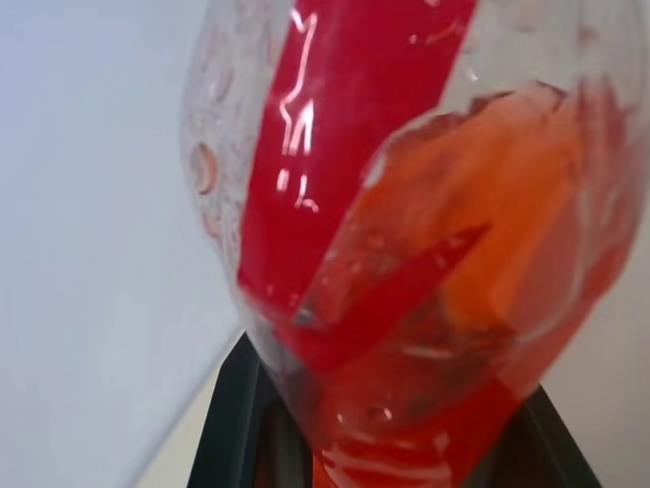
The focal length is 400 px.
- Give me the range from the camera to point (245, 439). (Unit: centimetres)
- Its depth is about 6.0 cm.
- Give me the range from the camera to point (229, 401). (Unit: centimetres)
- Its depth is about 6.2 cm.
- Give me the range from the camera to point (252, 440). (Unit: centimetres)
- Its depth is about 6.0 cm.
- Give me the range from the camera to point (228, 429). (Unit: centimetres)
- Its depth is about 6.1 cm.
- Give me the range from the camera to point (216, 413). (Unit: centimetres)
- Its depth is about 6.2 cm.
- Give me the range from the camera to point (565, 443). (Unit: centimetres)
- Its depth is about 6.2 cm.
